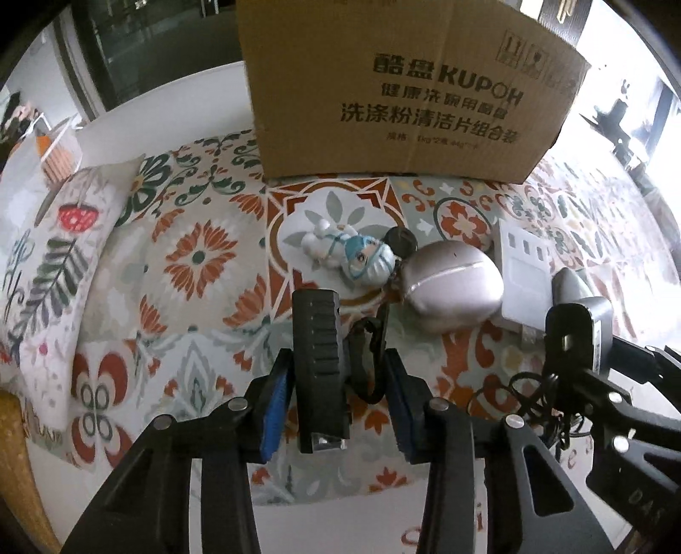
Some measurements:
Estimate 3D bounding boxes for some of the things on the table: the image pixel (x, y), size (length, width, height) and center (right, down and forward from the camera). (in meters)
1. silver oval object: [450, 286]; [0.060, 0.046, 0.027]; [0.060, 0.006, 0.136] m
2. blue white figurine: [367, 261]; [0.051, 0.025, 0.026]; [0.004, -0.012, 0.142] m

